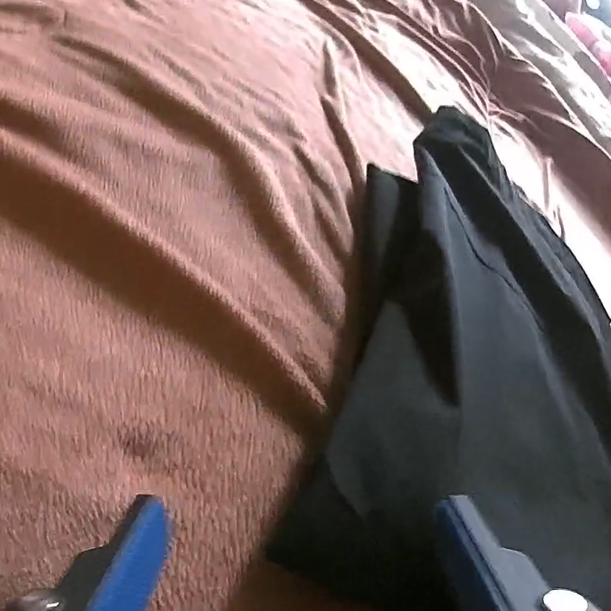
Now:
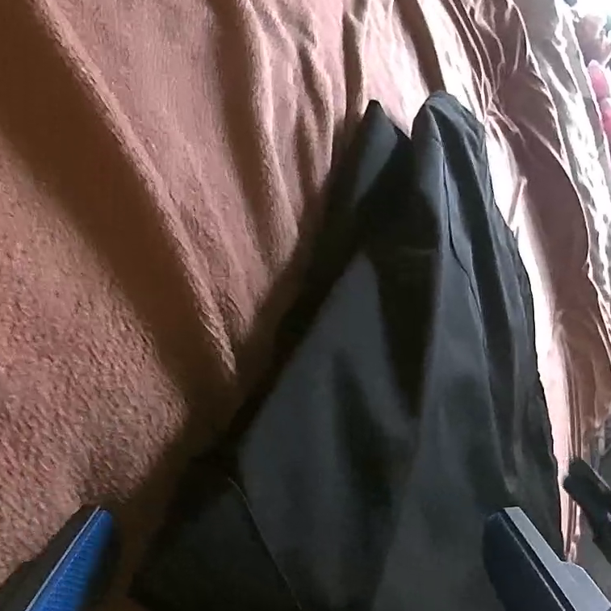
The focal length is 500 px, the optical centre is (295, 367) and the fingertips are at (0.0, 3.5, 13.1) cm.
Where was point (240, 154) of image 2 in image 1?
[278, 250]
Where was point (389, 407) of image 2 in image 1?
[433, 404]
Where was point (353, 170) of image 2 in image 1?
[369, 230]
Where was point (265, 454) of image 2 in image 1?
[342, 454]
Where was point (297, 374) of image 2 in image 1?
[356, 398]
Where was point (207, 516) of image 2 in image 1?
[303, 499]
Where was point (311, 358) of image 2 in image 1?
[365, 384]
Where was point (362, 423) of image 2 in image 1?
[413, 420]
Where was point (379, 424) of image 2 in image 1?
[427, 418]
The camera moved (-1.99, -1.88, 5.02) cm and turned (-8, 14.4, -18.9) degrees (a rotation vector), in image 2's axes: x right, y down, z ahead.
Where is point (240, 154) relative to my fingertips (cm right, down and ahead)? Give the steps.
Match in image 1: (278, 250)
Lens distortion: too large to triangulate
Depth by eye ~ 15.8 cm
Right of the camera ~ -1.9 cm
Down from the camera ~ -7.2 cm
From the fingertips = (right, down, depth) - fingertips = (-1.9, -7.2, 15.8) - (0.0, 3.5, 13.1) = (-1.9, -10.7, 2.7) cm
Between the fingers? no
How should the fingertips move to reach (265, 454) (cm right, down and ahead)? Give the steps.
Match in image 1: (342, 454)
Lens distortion: small
Without the rotation = (342, 454) rotated by (8, -14.4, 18.9) degrees = (198, 375)
Disparity in y = 375 - 454 = -79 px
Pixels from centre = 375 - 367 = 8 px
Depth = (focal length * move down - pixels from centre * move ahead) / disparity = (500 * (-1.88) - 8 * 5.02) / (-79) = (-940 - 40.16) / (-79) = -980.16 / (-79) = 12.4 cm
Right of the camera = (x - centre x) * depth / focal length = (265 - 295) * 12.4 / 500 = -0.7 cm
Down from the camera = (y - centre y) * depth / focal length = (454 - 367) * 12.4 / 500 = 2.2 cm
From the fingertips = (right, down, depth) - fingertips = (-0.7, 2.2, 12.4) - (0.0, 3.5, 13.1) = (-0.7, -1.3, -0.7) cm
Between the fingers? maybe
